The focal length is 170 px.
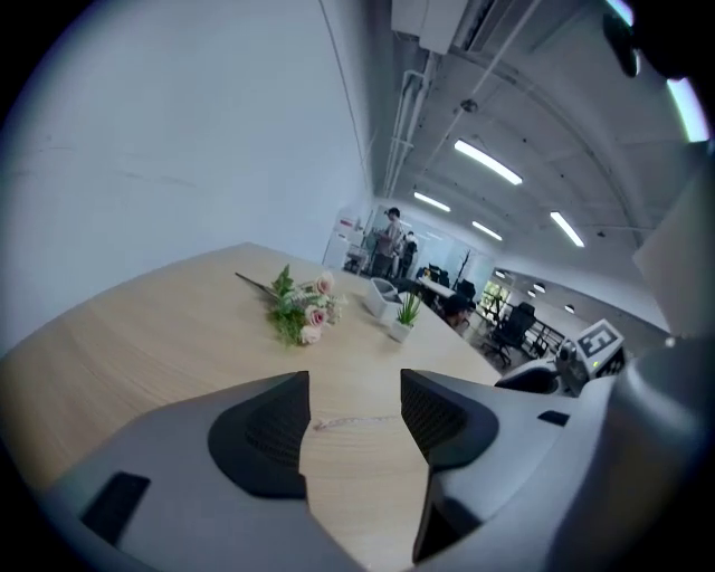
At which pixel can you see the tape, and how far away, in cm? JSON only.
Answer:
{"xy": [355, 422], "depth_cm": 18.3}

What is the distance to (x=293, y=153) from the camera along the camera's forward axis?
86.4 cm

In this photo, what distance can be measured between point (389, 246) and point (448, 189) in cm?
292.3

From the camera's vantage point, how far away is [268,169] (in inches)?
29.16

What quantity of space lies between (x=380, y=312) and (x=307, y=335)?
0.898ft

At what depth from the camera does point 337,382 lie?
0.778 feet

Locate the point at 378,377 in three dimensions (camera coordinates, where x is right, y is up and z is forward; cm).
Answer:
(3.9, -15.9, 27.8)

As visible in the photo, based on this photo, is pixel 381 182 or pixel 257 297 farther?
pixel 381 182

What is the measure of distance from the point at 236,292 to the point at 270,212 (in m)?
0.798

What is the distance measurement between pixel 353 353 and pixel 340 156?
6.775 ft

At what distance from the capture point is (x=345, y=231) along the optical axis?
8.556ft

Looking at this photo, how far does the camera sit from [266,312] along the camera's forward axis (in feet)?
1.083

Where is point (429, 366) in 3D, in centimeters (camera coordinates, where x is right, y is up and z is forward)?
(17.2, -18.5, 35.5)

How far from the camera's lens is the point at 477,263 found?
4.209 metres

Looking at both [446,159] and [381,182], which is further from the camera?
[381,182]

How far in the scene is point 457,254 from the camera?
14.097 feet

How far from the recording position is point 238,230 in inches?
28.55

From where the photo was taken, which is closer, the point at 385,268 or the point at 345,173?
the point at 345,173
